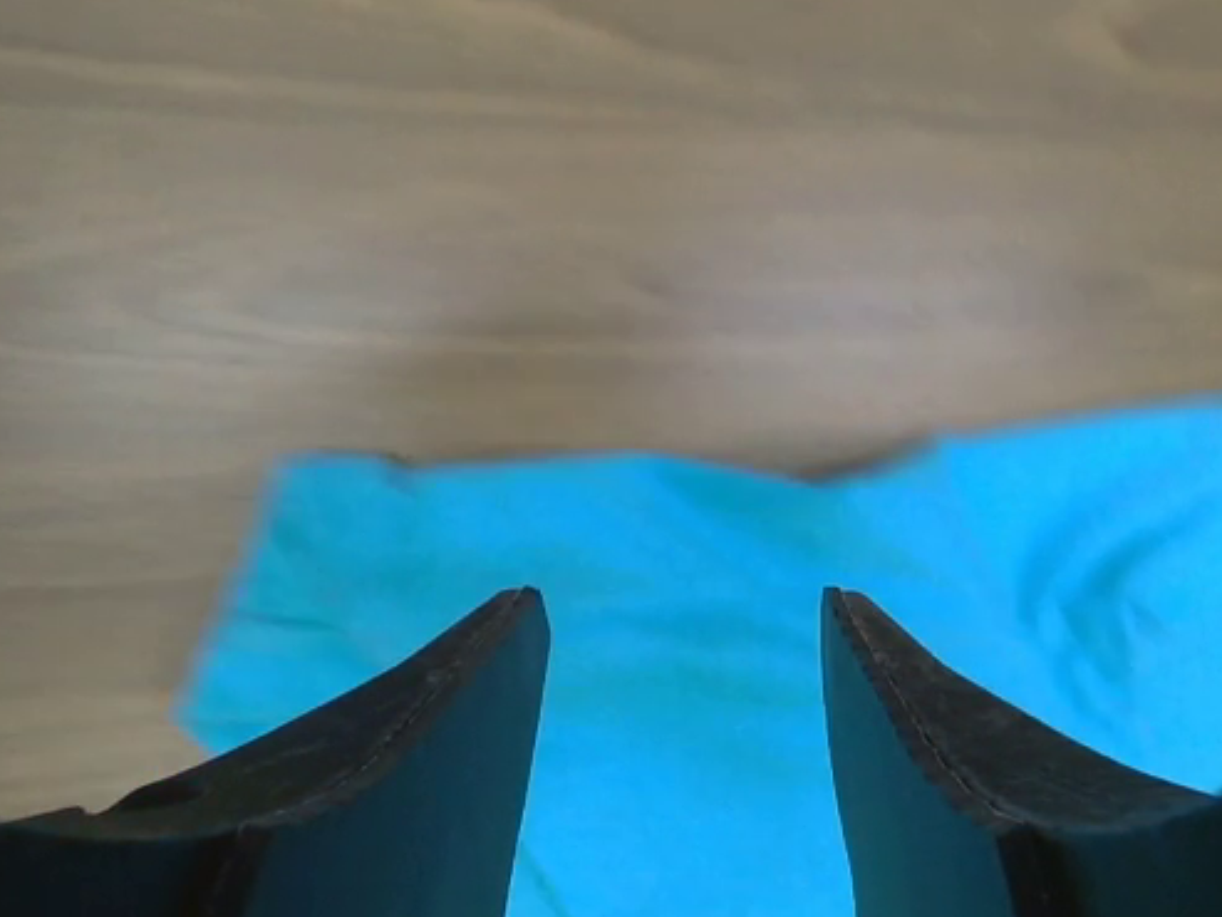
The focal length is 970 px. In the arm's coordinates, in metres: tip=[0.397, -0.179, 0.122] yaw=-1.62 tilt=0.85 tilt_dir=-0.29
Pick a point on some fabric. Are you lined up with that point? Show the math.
Fabric: pixel (1218, 588)
Going straight down, the gripper lands at: (593, 536)
Gap right in the picture ~ 0.194 m
Gap up in the picture ~ -0.024 m
Picture right, in the arm's axes = (cos(yaw), sin(yaw)) = (cos(-1.62), sin(-1.62)) = (-0.049, -0.999)
Picture up, in the arm's axes = (-sin(yaw), cos(yaw)) = (0.999, -0.049)
Move = gap right * picture right + gap up * picture up = 0.194 * (-0.049, -0.999) + (-0.024) * (0.999, -0.049) = (-0.033, -0.193) m
Goal = tip + move = (0.397, -0.179) + (-0.033, -0.193) = (0.364, -0.372) m
Length of the move = sqrt((-0.033)**2 + (-0.193)**2) = 0.196 m
Lined up (within 0.02 m)? 0.196 >= 0.02, so no
